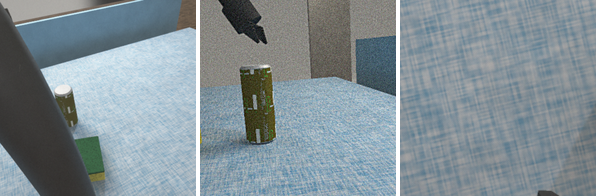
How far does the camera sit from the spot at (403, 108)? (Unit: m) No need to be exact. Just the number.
0.31
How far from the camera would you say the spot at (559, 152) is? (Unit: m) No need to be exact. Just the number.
0.33
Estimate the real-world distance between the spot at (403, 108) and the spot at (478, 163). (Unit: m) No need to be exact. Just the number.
0.07
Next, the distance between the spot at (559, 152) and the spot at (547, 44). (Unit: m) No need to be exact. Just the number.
0.09
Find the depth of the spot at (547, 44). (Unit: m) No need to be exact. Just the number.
0.33
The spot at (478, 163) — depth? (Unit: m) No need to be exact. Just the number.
0.32
